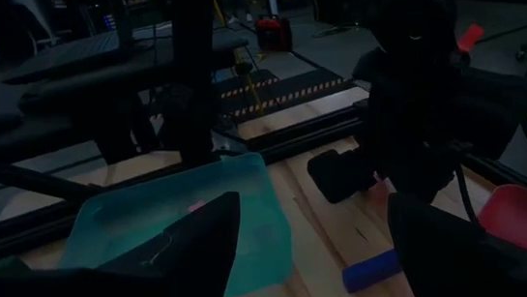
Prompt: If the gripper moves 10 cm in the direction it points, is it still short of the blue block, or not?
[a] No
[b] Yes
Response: [b]

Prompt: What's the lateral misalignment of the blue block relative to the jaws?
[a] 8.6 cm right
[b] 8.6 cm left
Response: [a]

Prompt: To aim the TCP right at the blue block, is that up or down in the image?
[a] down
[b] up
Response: [a]

